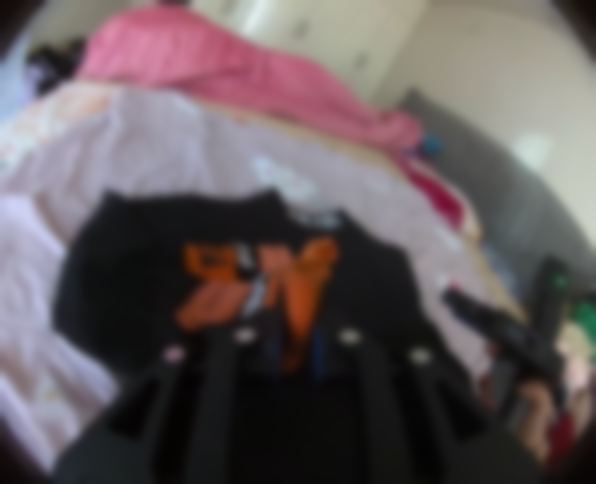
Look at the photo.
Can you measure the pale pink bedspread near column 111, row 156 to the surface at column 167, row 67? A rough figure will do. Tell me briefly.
They're about 59 cm apart.
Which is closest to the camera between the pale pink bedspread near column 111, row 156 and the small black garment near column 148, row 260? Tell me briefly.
The small black garment is closer.
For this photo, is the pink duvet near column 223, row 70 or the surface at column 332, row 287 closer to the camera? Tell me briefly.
The surface at column 332, row 287, by the look of it.
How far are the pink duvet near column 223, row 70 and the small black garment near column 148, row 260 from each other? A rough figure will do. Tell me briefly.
Somewhere around 74 cm.
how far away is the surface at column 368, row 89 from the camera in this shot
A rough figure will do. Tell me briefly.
About 234 cm from the camera.
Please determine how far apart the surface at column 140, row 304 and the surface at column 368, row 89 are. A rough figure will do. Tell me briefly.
I get 306 cm.
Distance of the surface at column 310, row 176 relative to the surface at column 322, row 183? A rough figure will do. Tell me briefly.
Around 3 cm.
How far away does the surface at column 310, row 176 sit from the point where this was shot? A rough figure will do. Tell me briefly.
48 cm.
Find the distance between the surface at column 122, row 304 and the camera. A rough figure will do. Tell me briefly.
Roughly 14 cm.
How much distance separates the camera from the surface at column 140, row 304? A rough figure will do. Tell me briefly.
It's 15 cm away.
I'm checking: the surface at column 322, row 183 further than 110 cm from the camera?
No.
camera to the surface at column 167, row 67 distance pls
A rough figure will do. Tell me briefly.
Looks like 54 cm.
